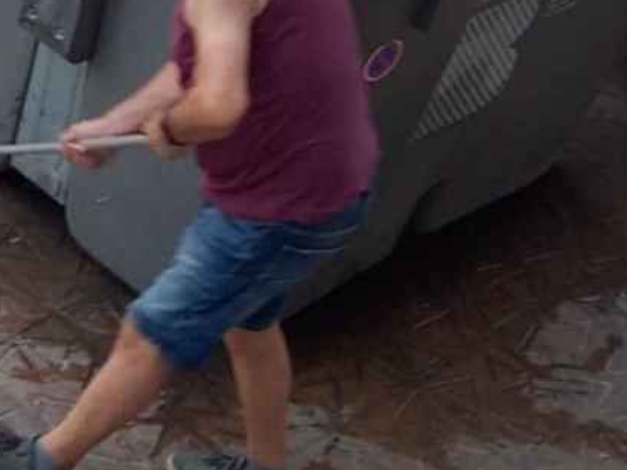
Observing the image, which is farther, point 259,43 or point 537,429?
point 537,429

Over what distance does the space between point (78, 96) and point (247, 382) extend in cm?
88

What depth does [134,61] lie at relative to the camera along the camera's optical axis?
406 centimetres

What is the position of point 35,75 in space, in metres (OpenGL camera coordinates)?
(-0.66, 0.38, -4.42)

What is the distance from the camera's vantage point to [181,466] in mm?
4055

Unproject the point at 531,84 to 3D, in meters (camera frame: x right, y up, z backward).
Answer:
(0.54, 0.37, -4.57)

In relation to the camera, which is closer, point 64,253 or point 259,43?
point 259,43

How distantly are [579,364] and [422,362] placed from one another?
0.40 metres

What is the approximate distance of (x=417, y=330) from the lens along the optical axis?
15.3ft

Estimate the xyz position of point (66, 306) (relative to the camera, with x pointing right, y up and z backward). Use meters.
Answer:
(-0.60, -0.17, -4.49)

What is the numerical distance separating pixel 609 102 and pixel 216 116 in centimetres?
278

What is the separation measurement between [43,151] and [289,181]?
978 millimetres

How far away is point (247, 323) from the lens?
12.2 feet

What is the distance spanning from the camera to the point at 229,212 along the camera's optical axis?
3447mm

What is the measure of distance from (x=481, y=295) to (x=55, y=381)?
1158 mm

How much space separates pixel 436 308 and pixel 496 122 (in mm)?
509

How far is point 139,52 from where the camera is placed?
4.04 meters

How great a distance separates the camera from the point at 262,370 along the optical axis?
12.5 feet

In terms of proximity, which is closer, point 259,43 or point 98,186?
point 259,43

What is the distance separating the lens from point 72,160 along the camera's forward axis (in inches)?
138

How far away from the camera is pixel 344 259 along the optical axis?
444 cm
